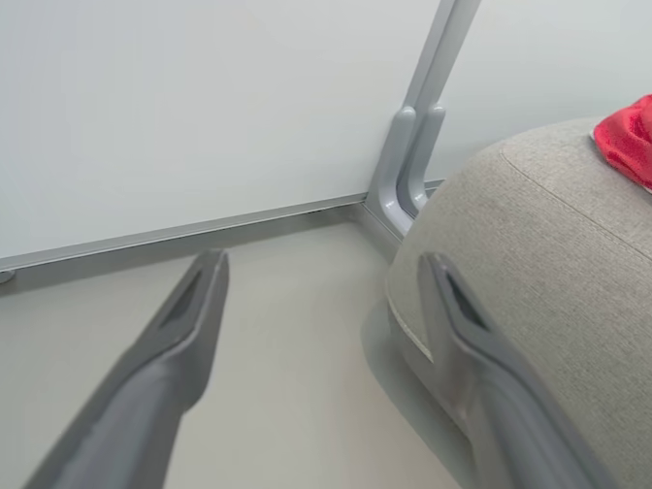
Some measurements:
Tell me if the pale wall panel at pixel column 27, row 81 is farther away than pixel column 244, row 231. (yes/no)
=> No
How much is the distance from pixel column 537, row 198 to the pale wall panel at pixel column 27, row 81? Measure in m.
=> 0.476
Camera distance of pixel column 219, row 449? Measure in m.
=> 0.501
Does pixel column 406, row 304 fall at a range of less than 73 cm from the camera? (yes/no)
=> Yes
